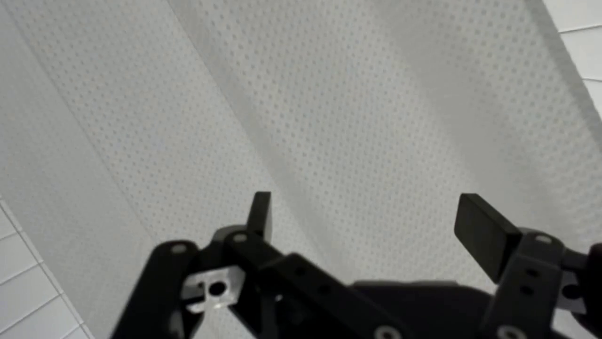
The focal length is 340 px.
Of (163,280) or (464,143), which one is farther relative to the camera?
(464,143)

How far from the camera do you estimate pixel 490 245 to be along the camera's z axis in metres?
0.134

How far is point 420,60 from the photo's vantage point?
31.6 centimetres

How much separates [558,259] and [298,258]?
80mm

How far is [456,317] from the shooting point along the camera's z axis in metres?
0.085

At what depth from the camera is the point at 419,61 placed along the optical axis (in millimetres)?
317

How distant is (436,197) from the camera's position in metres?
0.338

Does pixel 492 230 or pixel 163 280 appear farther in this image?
pixel 492 230

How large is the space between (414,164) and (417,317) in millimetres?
265

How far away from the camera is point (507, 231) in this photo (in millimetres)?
126

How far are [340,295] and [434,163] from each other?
279mm

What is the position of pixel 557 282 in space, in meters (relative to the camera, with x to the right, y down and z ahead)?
(0.065, 0.029, 0.089)

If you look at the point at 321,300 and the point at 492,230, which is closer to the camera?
the point at 321,300

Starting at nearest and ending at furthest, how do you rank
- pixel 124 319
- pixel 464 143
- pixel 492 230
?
pixel 124 319 → pixel 492 230 → pixel 464 143

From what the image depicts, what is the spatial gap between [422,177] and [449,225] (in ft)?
0.186

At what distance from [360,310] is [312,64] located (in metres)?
0.281

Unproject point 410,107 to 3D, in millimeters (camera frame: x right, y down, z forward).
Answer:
(102, -60, 326)

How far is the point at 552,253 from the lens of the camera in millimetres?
109

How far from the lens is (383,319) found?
73 millimetres

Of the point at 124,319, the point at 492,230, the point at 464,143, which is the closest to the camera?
the point at 124,319

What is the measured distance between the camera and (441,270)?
0.352m

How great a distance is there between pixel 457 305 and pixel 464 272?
0.298 m

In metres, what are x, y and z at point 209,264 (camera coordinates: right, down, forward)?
(-0.029, 0.030, 0.111)
